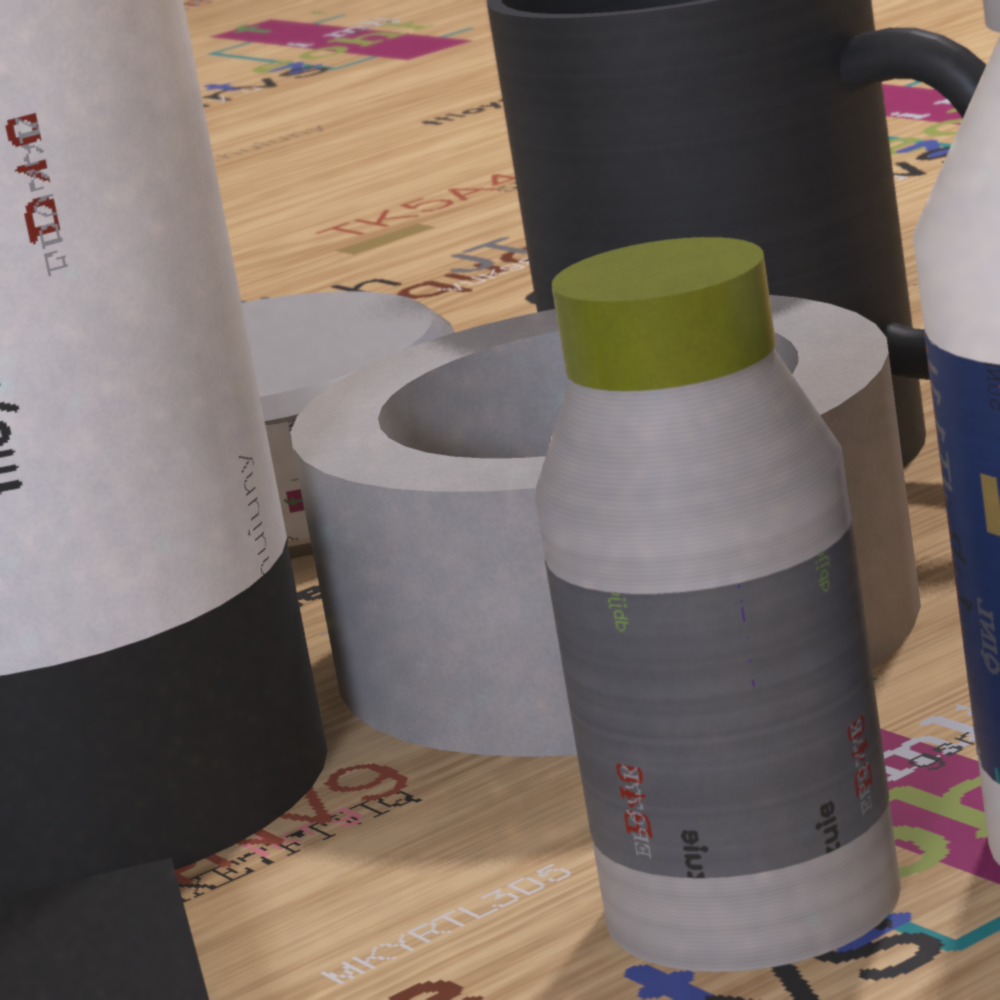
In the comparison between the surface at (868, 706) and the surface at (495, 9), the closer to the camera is the surface at (868, 706).
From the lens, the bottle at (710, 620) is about 18.0 inches away.
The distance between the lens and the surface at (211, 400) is 21.0 inches.
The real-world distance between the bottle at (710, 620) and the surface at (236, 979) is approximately 3.8 inches.
